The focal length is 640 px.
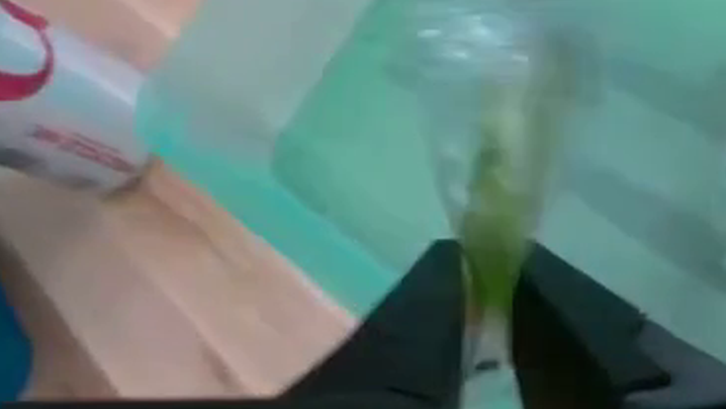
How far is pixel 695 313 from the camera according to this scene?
194mm

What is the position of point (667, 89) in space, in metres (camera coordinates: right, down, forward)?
(0.108, -0.040, 0.214)

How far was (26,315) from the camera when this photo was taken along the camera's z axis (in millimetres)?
334

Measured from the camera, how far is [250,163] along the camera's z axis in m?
0.29

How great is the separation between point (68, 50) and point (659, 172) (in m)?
0.24

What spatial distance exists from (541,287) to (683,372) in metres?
0.03

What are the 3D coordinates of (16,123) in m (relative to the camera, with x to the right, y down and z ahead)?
(-0.135, -0.032, 0.263)

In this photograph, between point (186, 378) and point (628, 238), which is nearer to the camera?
point (628, 238)

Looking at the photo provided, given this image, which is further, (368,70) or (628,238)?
(368,70)

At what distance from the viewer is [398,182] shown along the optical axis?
0.841 feet

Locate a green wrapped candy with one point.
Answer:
(495, 176)

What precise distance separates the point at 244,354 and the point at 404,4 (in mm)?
164

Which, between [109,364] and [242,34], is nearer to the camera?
[242,34]

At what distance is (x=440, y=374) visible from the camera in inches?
2.55

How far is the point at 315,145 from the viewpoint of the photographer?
0.925ft

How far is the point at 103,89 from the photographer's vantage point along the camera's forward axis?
0.29m

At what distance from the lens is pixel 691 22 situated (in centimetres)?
21.6

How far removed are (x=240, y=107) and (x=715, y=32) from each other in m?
0.19
